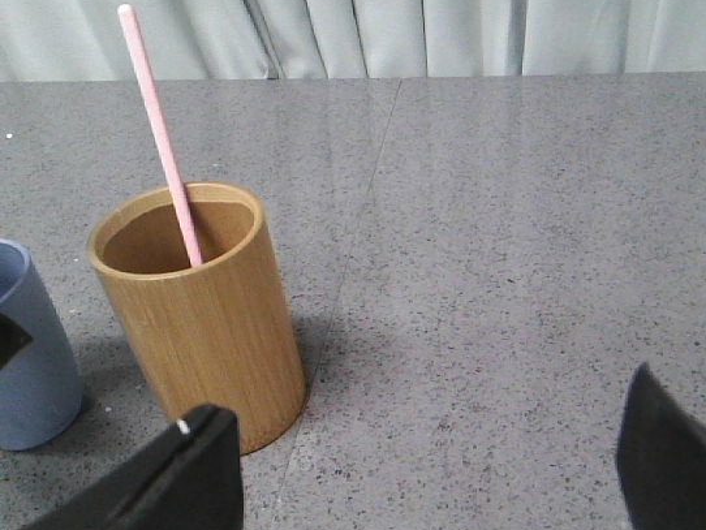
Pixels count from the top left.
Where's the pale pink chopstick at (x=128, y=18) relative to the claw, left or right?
The answer is left.
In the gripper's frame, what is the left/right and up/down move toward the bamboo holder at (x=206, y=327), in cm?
Go 10 centimeters to the left and 6 centimeters down.
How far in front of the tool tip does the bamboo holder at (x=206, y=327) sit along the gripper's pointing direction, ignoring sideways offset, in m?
Still 0.17 meters.
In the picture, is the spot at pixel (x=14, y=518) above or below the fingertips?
The spot at pixel (x=14, y=518) appears below the fingertips in the picture.
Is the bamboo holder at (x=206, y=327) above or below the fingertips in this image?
The bamboo holder at (x=206, y=327) appears above the fingertips in the image.
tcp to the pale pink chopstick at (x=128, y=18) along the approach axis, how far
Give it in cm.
About 23 centimeters along the axis.
